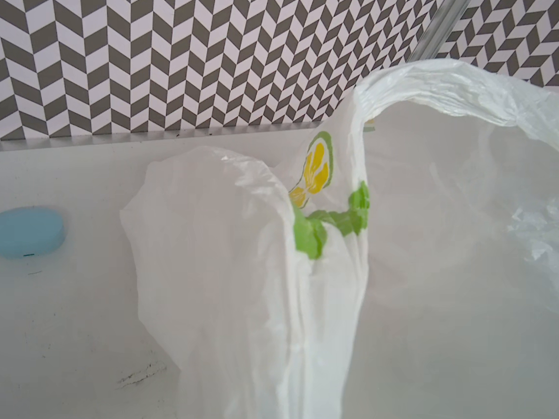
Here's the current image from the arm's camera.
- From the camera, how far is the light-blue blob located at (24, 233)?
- about 29.5 cm
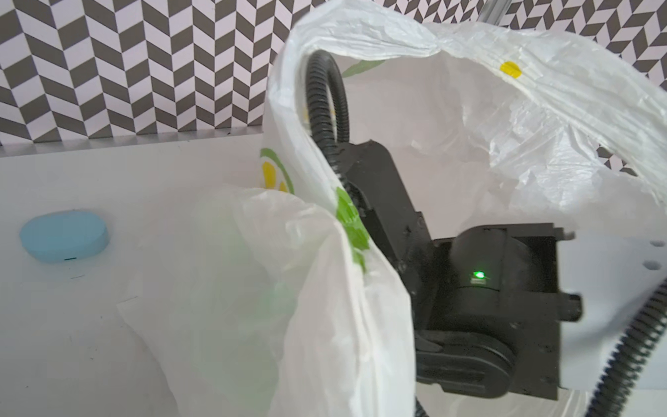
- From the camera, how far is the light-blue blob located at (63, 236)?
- about 32.6 cm
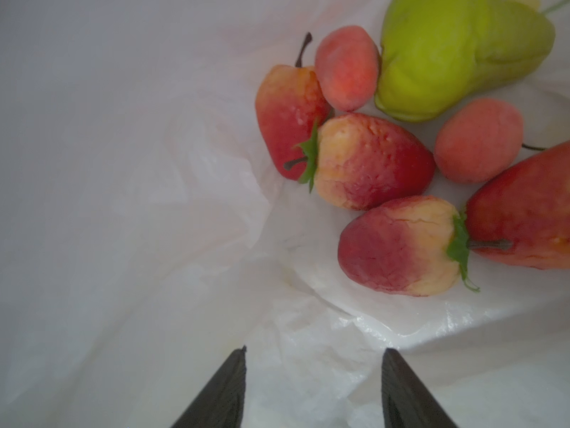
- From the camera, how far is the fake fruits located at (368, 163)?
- about 12.4 cm
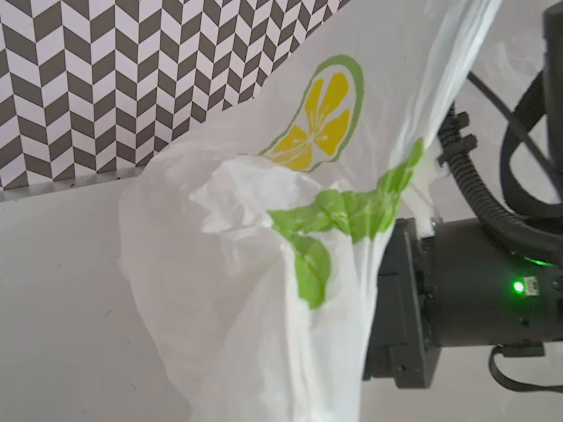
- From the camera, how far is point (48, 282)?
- about 35.4 cm
